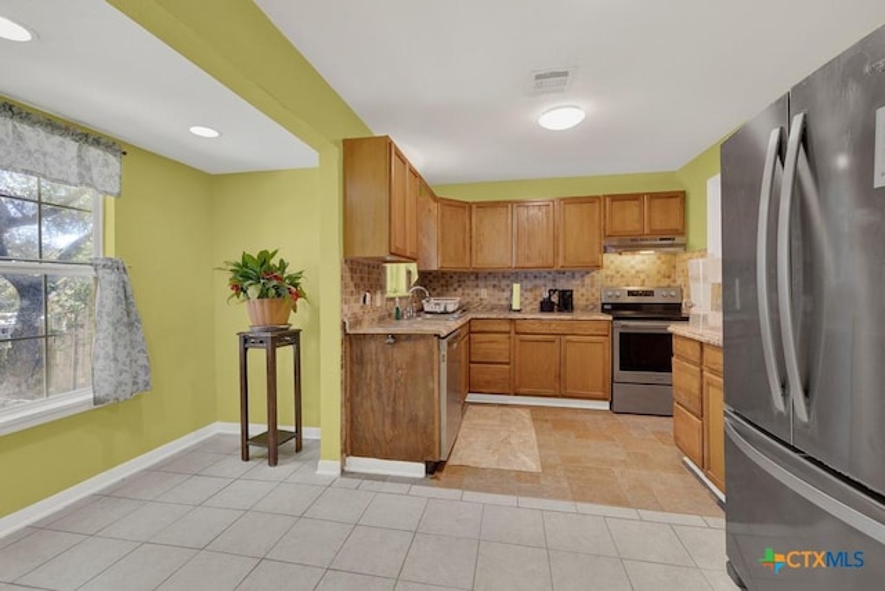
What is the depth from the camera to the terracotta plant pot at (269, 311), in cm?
264.3
